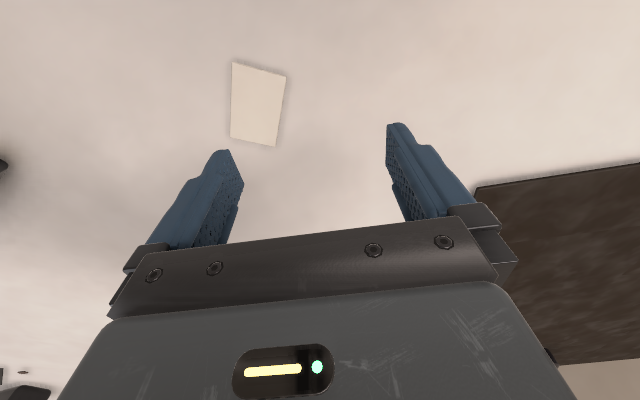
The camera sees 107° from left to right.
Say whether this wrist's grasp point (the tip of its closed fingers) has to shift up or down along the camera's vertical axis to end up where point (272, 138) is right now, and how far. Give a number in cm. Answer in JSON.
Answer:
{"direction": "up", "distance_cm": 2.6}

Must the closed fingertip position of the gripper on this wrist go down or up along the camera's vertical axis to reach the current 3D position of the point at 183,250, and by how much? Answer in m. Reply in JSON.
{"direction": "down", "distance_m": 0.043}

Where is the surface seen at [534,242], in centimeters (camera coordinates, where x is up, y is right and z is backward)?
(-5.5, 27.8, -30.9)

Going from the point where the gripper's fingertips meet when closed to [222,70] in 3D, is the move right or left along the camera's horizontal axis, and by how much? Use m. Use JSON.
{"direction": "left", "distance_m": 0.065}

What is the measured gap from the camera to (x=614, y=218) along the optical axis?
0.285 meters

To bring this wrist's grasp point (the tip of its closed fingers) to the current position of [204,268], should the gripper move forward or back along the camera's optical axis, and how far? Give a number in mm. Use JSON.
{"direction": "back", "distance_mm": 85}

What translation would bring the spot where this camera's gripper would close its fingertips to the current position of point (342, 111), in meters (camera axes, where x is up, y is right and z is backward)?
(0.046, 0.025, -0.047)

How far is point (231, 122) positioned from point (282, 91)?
50mm

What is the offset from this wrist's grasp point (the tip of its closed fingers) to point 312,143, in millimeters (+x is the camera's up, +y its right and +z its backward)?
(24, 0, -64)

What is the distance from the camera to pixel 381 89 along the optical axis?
0.616ft

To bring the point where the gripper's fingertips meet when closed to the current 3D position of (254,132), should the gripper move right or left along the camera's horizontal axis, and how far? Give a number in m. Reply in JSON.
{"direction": "left", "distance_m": 0.049}

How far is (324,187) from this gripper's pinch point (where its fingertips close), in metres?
0.099

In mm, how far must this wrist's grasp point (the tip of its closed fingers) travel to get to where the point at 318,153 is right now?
73

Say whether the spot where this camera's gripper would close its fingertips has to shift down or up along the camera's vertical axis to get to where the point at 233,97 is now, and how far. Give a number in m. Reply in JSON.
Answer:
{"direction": "up", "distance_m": 0.052}

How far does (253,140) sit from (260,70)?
0.057 meters

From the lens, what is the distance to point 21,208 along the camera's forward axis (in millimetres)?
250

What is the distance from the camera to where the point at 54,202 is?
0.246m

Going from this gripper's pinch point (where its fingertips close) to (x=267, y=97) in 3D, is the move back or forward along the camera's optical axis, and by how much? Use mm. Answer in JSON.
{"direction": "forward", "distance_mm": 34}

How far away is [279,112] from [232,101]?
0.037 metres

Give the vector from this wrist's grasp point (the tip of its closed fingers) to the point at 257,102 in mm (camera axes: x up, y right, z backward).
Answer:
(49, -43, -36)
